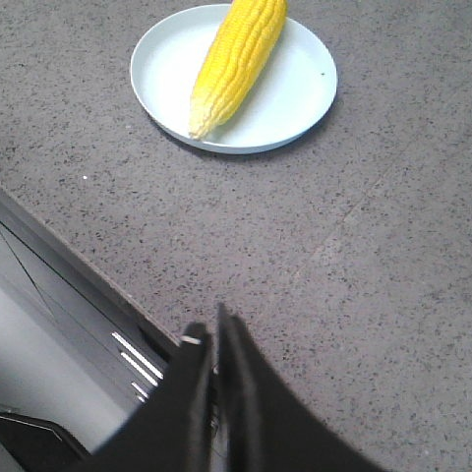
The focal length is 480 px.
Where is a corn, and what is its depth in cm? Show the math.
Position in the image: (249, 31)
Endpoints: (207, 53), (256, 78)
Size in pixels = √((256 − 207)² + (78 − 53)²) = 55 px
Physical size ≈ 4.6 cm
Distance from the camera = focal length × physical size ÷ size in pixels = 480 × 4.6 ÷ 55 = 40.1 cm
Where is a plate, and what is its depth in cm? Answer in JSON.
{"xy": [293, 92], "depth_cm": 44.2}
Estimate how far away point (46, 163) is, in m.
0.393
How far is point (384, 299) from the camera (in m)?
0.343
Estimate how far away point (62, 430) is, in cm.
112.0
